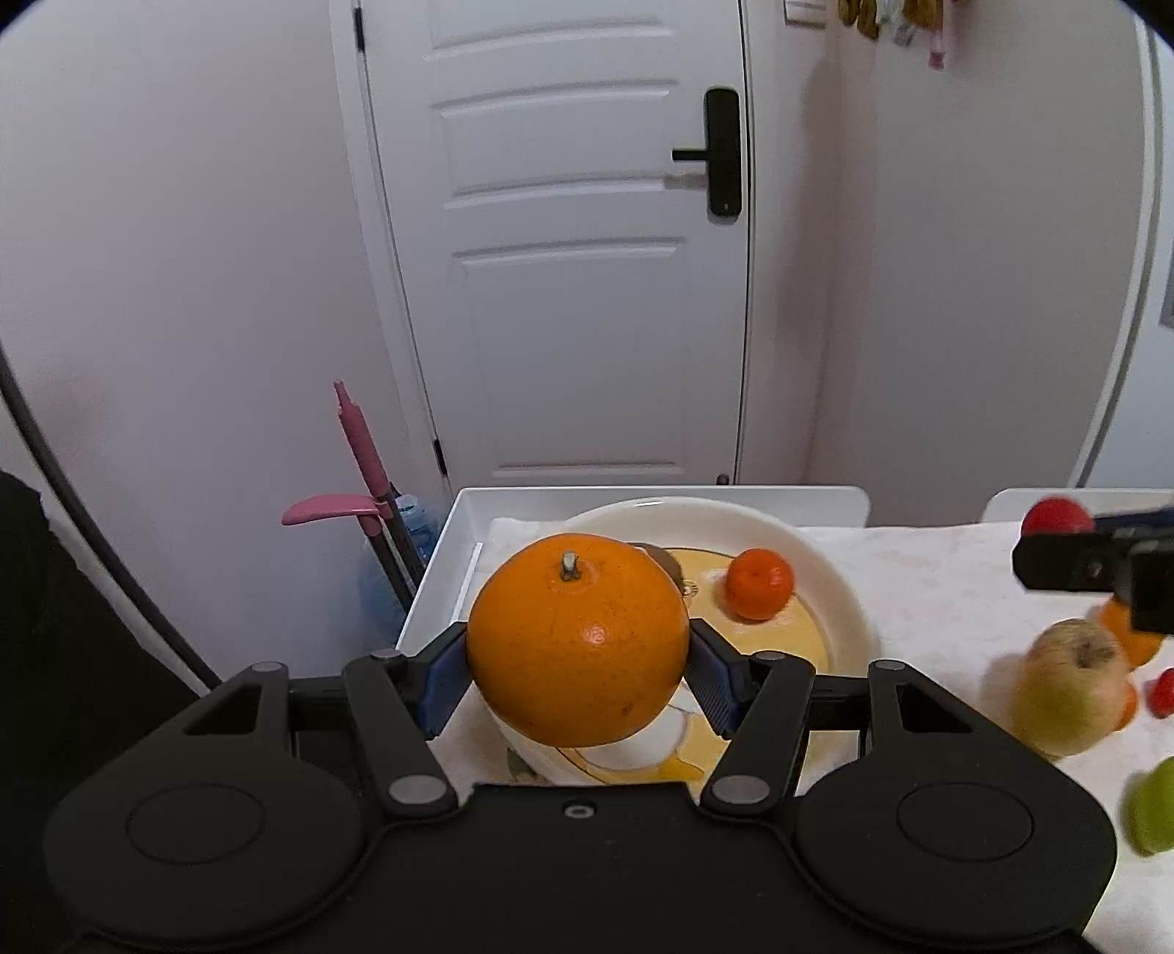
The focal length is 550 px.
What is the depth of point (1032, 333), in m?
0.408
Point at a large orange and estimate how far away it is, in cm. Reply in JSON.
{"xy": [580, 627], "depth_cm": 11.9}
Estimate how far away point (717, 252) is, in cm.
100.3
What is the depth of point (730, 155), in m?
0.859
